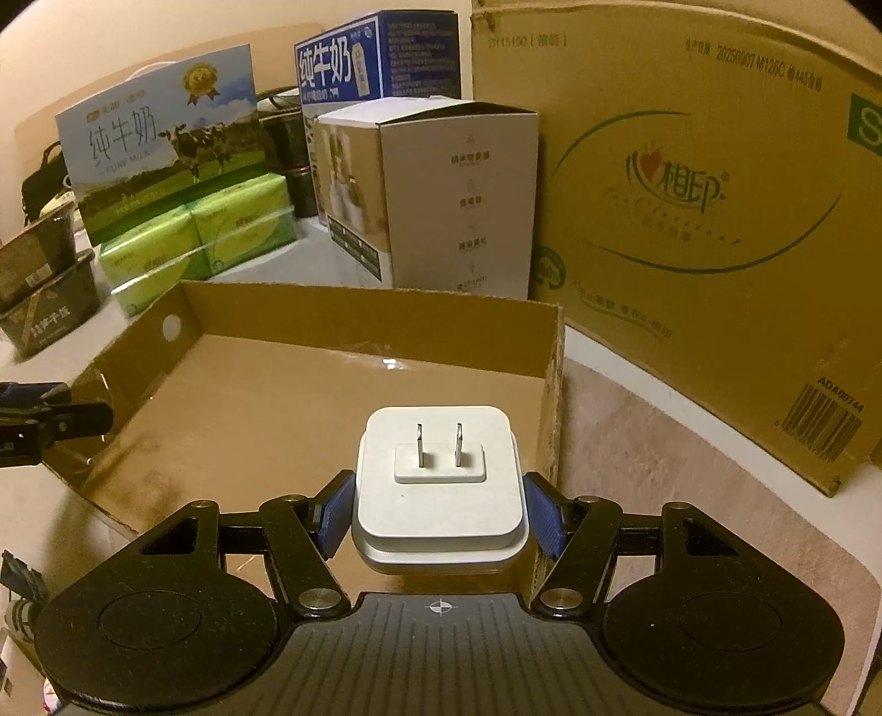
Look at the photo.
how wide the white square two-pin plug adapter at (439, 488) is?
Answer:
5 centimetres
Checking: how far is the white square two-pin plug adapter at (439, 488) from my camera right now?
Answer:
12 centimetres
